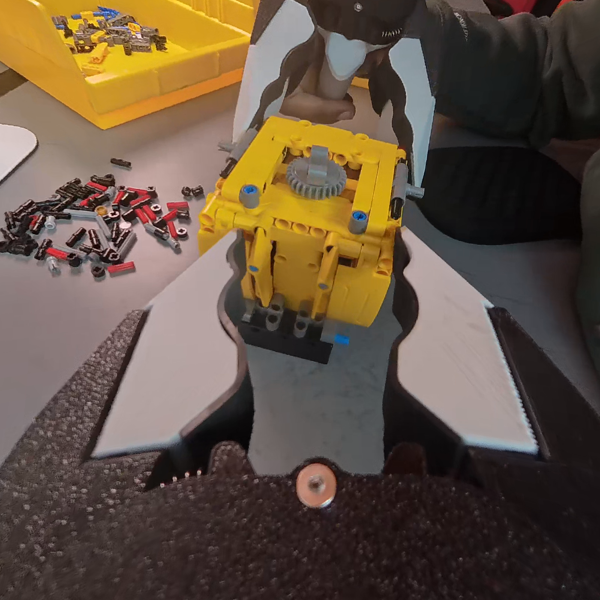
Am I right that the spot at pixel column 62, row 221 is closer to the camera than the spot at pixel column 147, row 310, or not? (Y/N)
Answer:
N
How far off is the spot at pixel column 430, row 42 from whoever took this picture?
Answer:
Approx. 19.9cm
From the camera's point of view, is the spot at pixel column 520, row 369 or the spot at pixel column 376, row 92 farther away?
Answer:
The spot at pixel column 376, row 92
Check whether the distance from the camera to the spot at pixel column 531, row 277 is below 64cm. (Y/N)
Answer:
Y
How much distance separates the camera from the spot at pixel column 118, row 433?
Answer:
Approx. 6.8cm
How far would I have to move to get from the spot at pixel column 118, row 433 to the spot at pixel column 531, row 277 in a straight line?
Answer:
Approx. 30.6cm
